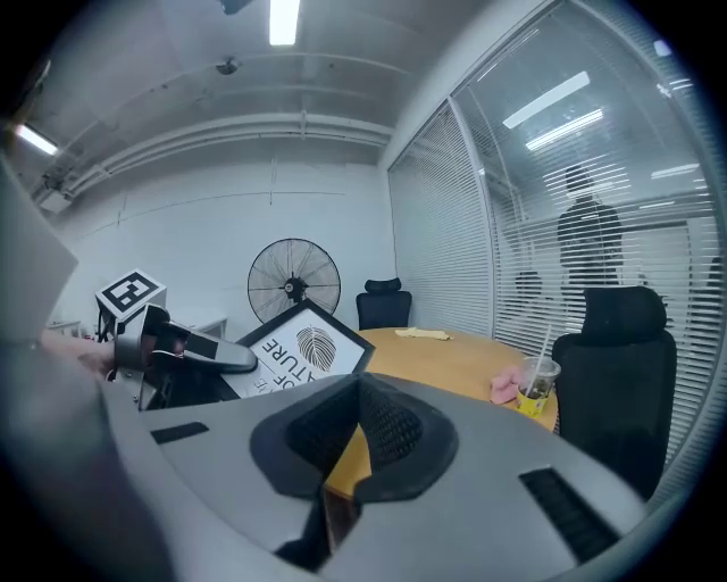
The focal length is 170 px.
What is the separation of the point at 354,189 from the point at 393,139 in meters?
0.744

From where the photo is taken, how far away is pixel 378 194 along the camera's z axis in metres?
2.019

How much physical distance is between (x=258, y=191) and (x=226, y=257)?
32.93 inches

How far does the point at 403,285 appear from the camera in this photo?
169.9 cm

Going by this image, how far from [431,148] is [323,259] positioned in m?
1.268

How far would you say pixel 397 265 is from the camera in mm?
1815

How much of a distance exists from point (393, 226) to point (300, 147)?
5.337 ft

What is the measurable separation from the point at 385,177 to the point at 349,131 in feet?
2.270

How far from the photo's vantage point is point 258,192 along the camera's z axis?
1.665 meters

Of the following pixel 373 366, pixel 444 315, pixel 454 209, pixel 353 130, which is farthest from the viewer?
pixel 353 130

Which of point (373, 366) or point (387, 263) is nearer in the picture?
point (373, 366)

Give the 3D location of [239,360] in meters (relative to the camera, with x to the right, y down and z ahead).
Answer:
(-0.129, 0.077, 0.149)

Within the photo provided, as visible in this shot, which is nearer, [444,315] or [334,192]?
[444,315]

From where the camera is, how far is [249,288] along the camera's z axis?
3.897 feet

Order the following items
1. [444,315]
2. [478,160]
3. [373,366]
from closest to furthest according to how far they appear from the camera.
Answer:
[373,366] → [478,160] → [444,315]

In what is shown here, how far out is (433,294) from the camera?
4.212 ft

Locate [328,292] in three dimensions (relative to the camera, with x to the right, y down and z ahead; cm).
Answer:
(-26.7, 4.2, 134.7)

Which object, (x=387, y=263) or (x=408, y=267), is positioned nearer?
(x=408, y=267)

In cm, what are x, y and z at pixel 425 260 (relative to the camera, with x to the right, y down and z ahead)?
(51.7, -21.9, 135.7)

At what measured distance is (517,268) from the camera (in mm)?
682

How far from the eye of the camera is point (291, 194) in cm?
177.0

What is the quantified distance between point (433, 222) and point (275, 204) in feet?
5.493

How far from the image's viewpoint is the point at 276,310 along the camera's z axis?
4.279 feet
